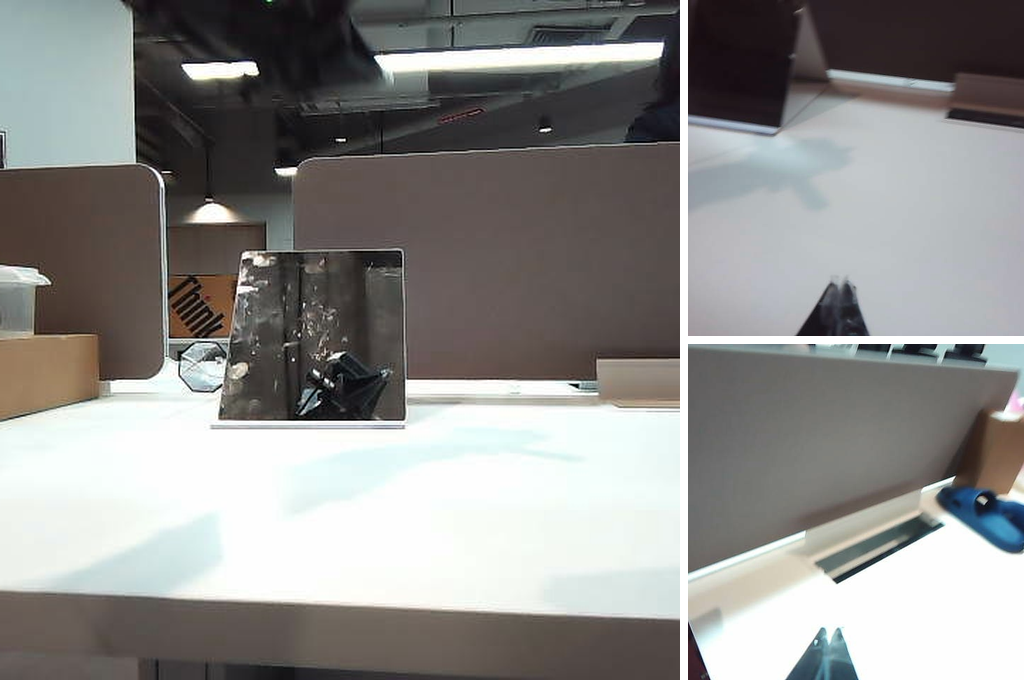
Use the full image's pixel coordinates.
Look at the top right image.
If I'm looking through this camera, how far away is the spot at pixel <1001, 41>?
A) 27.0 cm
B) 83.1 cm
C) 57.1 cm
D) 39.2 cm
C) 57.1 cm
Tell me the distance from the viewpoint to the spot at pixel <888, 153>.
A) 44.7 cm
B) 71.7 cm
A) 44.7 cm
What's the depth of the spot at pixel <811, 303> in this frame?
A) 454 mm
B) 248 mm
B) 248 mm
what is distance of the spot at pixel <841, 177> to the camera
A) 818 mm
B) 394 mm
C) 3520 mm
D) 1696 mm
B) 394 mm
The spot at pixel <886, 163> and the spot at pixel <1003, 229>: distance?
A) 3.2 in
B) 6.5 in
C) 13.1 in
B) 6.5 in
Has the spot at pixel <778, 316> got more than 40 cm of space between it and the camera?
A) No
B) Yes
A) No
